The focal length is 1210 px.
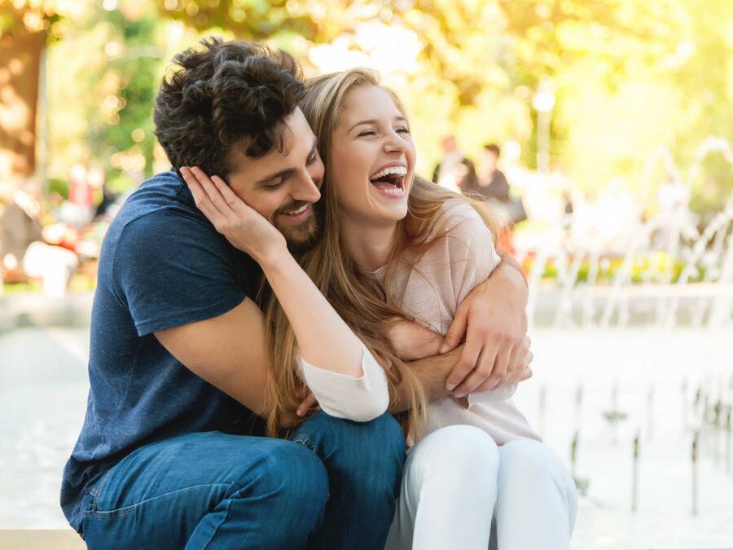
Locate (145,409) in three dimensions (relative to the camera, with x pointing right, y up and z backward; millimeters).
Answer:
(-446, -271, -2444)

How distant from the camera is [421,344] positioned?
2.61 m

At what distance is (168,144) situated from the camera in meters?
2.48

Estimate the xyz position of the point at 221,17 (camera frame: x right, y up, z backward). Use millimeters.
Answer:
(-1424, 2535, -11936)

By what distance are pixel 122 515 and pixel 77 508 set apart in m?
0.18

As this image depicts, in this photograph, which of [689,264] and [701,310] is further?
[689,264]

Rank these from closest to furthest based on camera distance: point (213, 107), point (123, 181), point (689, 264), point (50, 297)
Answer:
point (213, 107) → point (50, 297) → point (689, 264) → point (123, 181)

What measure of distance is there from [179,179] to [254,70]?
33 centimetres

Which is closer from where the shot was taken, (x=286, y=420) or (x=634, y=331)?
(x=286, y=420)

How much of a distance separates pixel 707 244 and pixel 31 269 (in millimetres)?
8950

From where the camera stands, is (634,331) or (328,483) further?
(634,331)

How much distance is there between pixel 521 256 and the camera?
494 inches

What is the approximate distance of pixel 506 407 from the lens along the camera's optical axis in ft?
8.88

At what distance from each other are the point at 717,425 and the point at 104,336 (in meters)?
4.03

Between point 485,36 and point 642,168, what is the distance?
1149 cm

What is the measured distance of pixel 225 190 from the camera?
7.87ft

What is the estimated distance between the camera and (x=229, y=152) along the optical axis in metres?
2.41

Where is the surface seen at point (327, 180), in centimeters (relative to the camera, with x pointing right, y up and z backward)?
(-9, 21, -274)

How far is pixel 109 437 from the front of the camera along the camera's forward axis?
2474 mm

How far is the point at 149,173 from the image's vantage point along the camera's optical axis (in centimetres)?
3060

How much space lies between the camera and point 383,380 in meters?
2.36

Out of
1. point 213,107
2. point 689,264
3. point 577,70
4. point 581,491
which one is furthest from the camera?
point 577,70

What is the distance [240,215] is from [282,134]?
0.19 m
